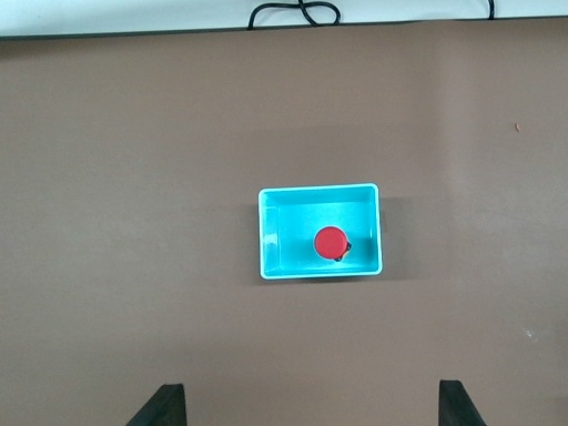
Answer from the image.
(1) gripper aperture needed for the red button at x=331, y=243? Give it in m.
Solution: 0.040 m.
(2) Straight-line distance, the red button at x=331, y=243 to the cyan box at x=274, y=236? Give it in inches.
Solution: 4.1 in.
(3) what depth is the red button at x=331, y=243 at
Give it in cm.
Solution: 50.1 cm.
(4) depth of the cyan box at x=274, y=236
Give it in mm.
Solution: 571 mm.
